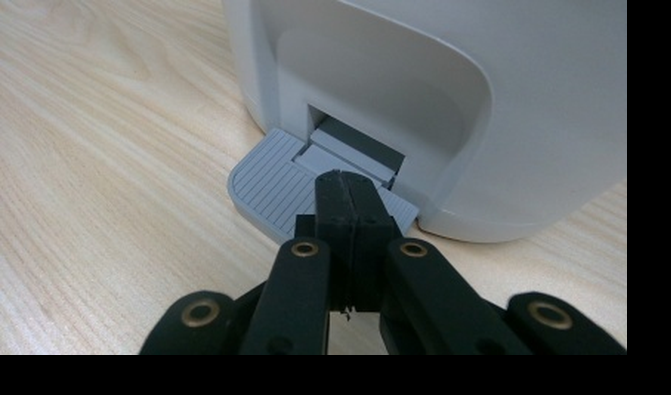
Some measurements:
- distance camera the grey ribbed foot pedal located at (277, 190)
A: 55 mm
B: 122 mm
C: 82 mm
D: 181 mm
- B
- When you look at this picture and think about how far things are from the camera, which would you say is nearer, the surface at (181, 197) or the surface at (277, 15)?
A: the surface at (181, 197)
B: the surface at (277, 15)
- B
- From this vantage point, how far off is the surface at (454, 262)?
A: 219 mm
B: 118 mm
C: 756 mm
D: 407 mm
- B
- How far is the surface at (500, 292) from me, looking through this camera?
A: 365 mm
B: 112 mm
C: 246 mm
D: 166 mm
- B
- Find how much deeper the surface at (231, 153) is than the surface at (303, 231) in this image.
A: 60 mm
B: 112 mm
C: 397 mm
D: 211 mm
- A
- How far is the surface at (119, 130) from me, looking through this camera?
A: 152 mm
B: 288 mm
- A
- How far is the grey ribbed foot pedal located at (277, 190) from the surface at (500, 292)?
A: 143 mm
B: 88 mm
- B
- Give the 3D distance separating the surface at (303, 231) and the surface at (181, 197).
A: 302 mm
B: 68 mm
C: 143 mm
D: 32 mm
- B
